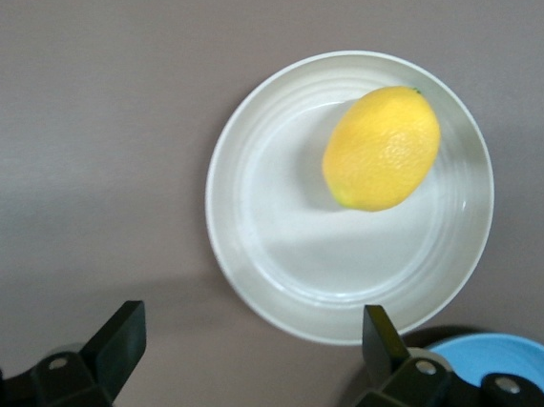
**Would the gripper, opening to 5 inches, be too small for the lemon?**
Nope

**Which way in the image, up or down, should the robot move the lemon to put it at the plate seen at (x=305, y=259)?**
down

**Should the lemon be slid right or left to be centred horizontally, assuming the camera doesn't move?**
left

